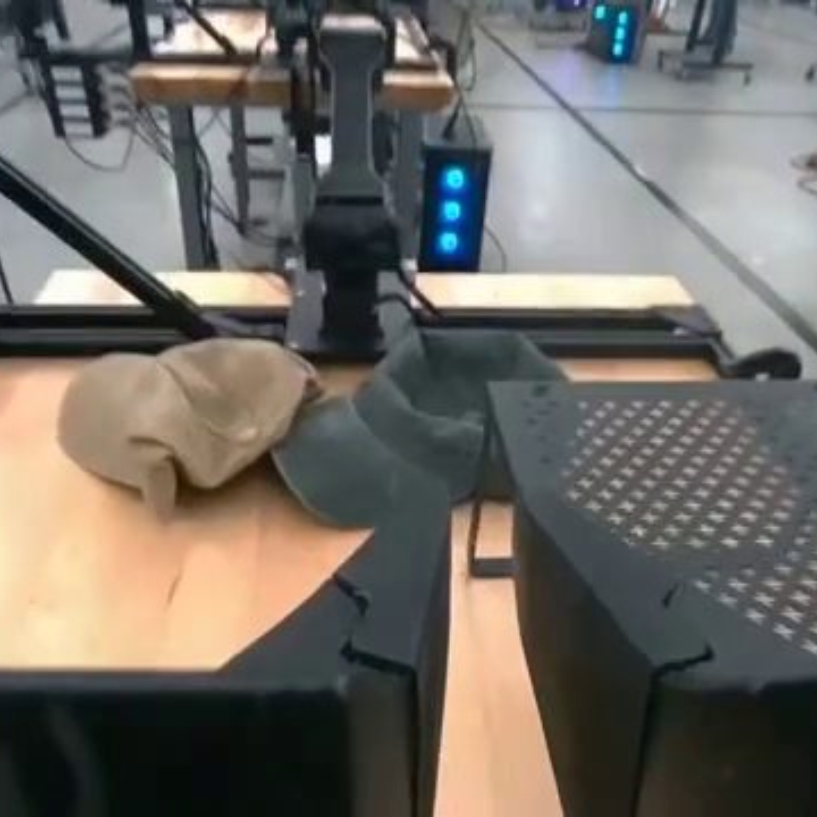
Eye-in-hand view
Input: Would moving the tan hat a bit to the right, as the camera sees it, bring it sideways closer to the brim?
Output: Yes
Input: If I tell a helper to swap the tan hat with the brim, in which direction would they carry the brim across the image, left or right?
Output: Left
